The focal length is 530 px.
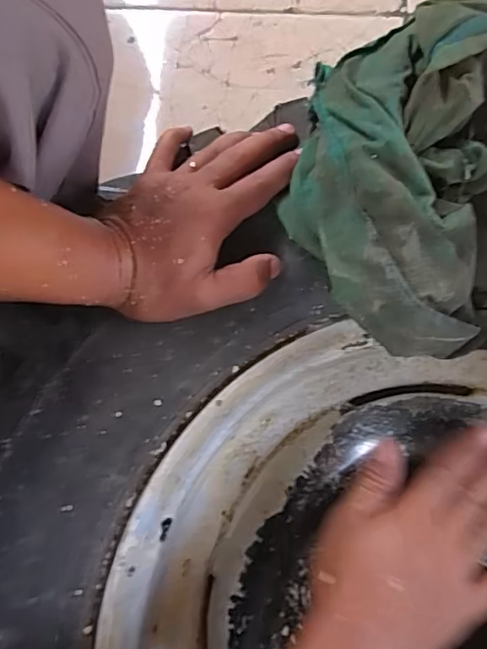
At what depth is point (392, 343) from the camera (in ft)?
1.020

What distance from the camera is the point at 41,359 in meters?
0.386

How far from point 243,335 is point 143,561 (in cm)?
16.3

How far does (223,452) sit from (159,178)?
206 millimetres

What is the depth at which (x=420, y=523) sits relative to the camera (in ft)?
1.082

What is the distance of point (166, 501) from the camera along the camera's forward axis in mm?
394

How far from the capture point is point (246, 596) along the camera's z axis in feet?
1.247

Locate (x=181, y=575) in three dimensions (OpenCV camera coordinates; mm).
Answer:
(-35, 174, 423)

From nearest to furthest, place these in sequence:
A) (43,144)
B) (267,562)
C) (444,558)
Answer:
(43,144) → (444,558) → (267,562)

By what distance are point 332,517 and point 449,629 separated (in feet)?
0.303

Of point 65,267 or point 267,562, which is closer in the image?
point 65,267

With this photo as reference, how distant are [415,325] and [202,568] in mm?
254

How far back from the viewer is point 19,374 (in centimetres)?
38.8

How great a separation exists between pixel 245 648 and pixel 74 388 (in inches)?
7.84

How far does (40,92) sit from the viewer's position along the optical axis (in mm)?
250

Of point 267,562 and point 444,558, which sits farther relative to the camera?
point 267,562

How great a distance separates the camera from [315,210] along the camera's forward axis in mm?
305

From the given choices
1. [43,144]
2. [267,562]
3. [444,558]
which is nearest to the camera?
[43,144]

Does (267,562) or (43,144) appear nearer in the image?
(43,144)

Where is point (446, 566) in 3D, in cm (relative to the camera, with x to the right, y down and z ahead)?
(12.9, 14.4, 32.8)

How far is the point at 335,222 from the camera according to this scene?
11.55 inches

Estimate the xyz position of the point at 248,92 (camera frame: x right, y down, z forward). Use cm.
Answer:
(1.4, -27.9, 60.6)

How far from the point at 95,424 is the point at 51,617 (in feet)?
0.379
